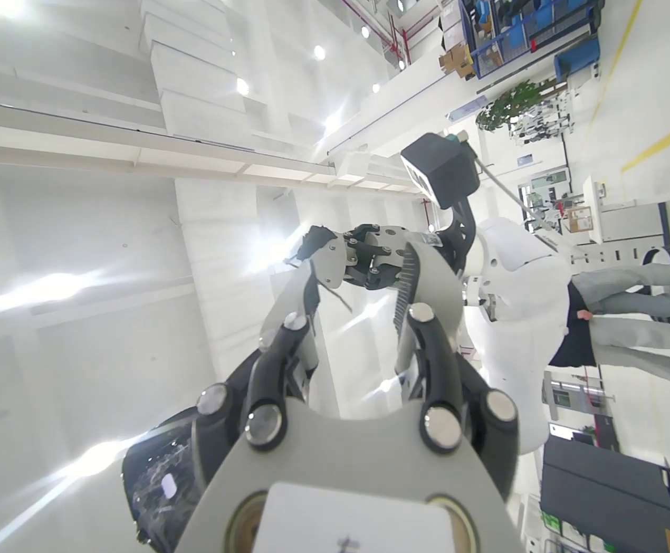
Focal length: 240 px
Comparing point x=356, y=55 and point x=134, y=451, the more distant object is point x=356, y=55.
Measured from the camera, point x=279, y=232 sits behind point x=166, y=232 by 1.38 m.
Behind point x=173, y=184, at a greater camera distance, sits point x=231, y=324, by 0.96 m.
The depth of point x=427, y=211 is 8.00 m.
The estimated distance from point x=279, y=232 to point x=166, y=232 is 2.29 m.
